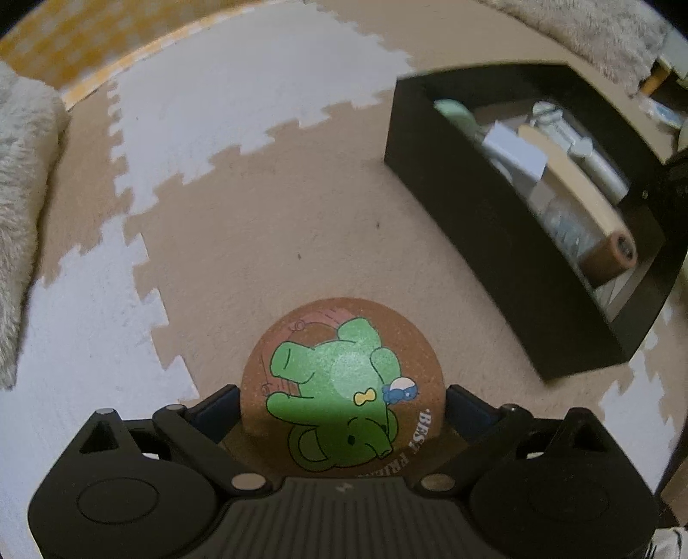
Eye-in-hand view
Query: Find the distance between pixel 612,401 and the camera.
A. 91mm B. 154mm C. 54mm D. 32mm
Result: B
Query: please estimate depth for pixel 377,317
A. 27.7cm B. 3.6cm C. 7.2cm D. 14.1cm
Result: D
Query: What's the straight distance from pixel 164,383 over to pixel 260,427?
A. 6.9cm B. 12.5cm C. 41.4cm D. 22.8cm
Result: A
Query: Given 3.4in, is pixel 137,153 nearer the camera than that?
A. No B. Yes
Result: A
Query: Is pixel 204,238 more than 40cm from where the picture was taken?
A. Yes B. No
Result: B
